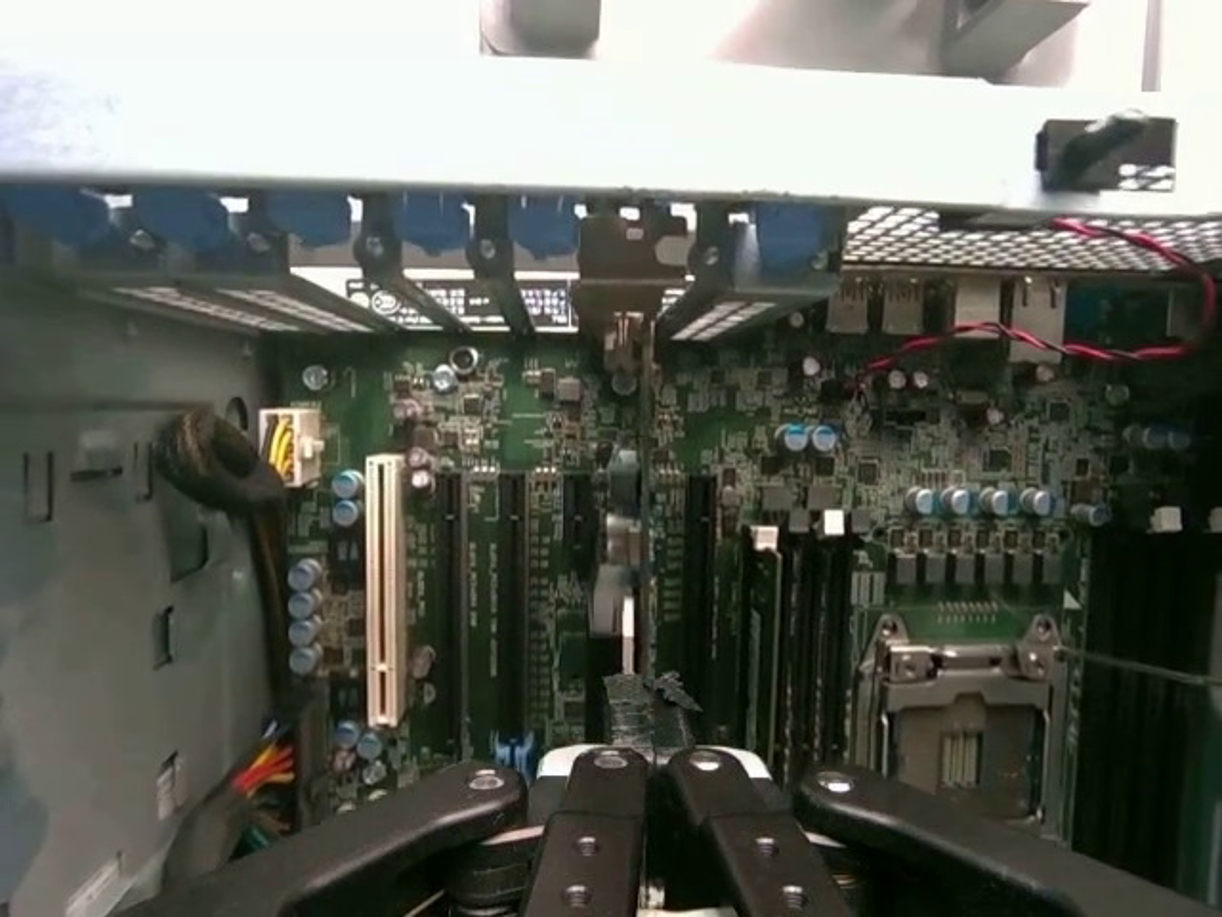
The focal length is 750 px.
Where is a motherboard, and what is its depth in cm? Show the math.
Pixel: (850, 539)
Endpoints: (291, 532), (1086, 560)
Size in the image = √((1086 - 291)² + (560 - 532)²) = 795 px
Actual size ≈ 27.2 cm
Depth = focal length × actual size / size in the image = 750 × 27.2 / 795 = 25.7 cm
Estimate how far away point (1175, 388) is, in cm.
25.8
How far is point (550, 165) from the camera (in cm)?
9.6
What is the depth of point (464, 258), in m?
0.136
